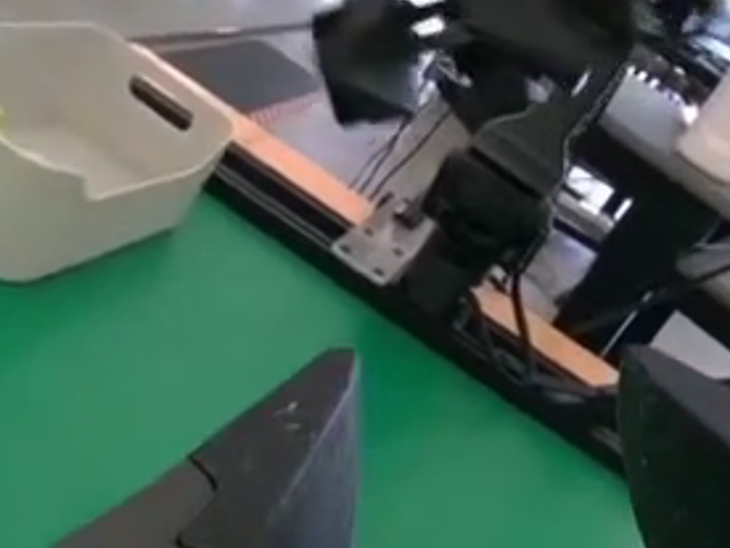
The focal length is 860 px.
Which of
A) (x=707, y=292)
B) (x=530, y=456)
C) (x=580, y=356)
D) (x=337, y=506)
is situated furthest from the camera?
(x=707, y=292)

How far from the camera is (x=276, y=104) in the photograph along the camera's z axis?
10.912 ft

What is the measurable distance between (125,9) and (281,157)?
9.532 ft

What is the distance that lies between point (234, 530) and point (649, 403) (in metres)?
0.049

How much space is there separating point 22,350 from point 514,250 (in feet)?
1.138

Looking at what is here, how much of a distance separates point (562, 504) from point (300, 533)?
0.523 meters

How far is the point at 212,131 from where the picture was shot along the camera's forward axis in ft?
1.928

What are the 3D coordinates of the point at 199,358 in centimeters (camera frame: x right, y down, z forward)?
(-9.4, 4.8, 50.0)

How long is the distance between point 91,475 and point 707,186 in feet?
2.598

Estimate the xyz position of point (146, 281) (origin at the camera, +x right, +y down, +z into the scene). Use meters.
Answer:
(-0.134, 0.005, 0.535)

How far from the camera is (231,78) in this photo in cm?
331.6

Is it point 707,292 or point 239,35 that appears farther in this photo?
point 239,35

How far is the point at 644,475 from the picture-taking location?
0.306 ft

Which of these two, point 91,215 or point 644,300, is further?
point 644,300

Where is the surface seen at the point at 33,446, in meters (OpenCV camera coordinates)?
(-0.147, 0.076, 0.389)

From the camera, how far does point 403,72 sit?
1.259 feet

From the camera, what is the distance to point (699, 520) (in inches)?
3.15

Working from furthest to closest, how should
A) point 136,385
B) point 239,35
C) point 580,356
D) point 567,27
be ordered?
1. point 239,35
2. point 580,356
3. point 136,385
4. point 567,27

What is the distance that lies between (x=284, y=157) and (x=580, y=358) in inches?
12.68

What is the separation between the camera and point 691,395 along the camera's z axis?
0.088m

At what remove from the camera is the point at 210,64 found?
3327 millimetres

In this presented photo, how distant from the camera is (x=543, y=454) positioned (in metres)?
0.607

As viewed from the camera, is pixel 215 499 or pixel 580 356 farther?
pixel 580 356
